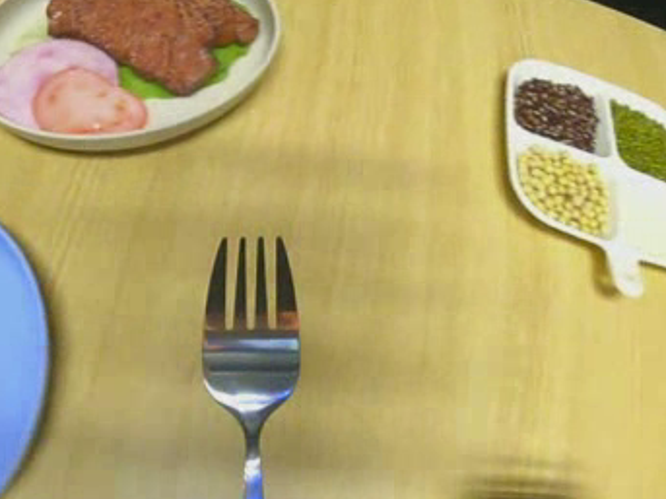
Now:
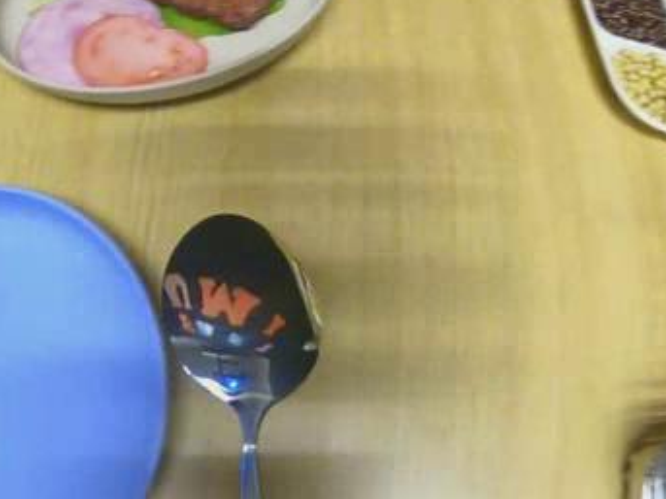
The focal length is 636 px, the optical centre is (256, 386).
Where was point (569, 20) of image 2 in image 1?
[491, 113]
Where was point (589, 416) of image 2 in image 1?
[428, 484]
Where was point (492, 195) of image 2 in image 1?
[371, 268]
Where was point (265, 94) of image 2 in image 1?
[189, 155]
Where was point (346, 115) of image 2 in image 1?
[255, 182]
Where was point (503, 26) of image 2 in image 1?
[428, 116]
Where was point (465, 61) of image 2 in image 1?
[380, 145]
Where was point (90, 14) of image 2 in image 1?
[58, 63]
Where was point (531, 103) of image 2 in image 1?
[432, 190]
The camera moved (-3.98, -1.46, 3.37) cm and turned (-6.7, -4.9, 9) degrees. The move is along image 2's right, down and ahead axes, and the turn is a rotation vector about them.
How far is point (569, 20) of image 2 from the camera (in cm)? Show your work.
Same point in image 1: (491, 113)
Lens distortion: too large to triangulate
Depth by eye ≈ 28.8 cm
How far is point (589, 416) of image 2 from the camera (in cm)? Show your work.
Same point in image 1: (428, 484)
Lens distortion: too large to triangulate
Depth by eye ≈ 26.8 cm
